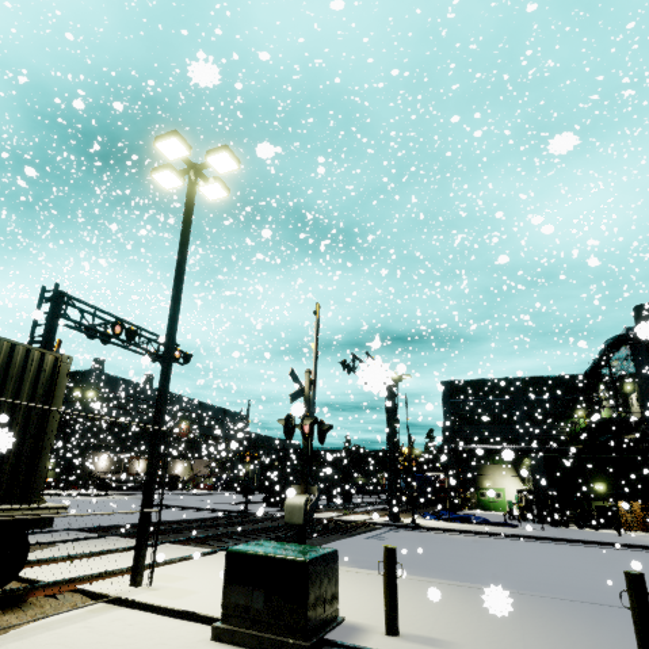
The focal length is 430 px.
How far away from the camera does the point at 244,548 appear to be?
6491 mm

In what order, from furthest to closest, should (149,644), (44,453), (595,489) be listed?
(595,489)
(44,453)
(149,644)

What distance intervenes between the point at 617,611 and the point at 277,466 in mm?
35608

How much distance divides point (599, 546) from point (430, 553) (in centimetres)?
1057

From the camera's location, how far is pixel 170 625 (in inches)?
253

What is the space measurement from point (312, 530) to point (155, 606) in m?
4.73

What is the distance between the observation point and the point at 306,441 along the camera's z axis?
37.8 feet

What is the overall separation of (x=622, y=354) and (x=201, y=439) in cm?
5781

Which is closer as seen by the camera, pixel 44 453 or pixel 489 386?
pixel 44 453

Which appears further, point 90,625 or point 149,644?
point 90,625

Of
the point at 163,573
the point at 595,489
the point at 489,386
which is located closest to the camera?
the point at 163,573

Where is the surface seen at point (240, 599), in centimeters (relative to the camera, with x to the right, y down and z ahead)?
(-124, 398, 607)

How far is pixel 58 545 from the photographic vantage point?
11.7 meters

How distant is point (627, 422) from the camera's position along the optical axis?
121ft

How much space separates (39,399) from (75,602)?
360 centimetres

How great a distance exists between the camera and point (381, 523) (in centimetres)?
2545

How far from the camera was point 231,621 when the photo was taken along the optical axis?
237 inches

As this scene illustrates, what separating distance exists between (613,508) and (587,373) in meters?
19.2

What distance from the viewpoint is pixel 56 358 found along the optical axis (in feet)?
25.2

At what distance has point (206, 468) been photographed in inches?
2639

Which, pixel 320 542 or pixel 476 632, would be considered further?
pixel 320 542

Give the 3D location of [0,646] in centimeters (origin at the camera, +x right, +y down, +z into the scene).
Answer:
(-419, 418, 516)

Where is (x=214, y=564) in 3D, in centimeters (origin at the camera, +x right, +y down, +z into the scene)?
(-279, 603, 1050)
